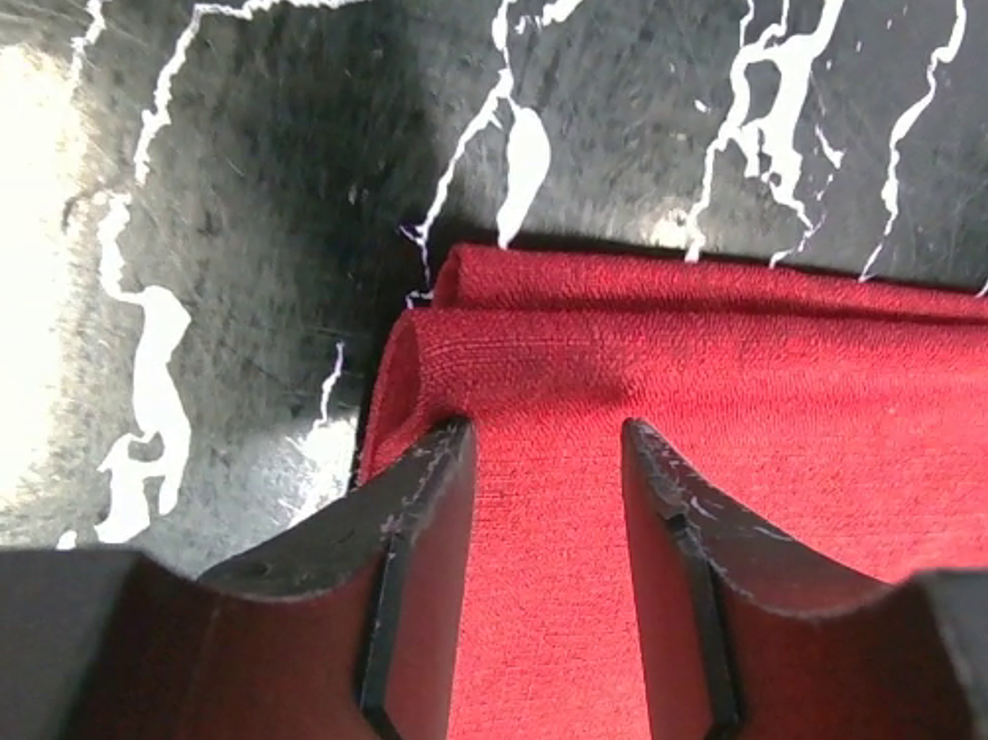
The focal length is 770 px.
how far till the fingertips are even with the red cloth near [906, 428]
about 34 mm
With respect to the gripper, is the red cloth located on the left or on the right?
right
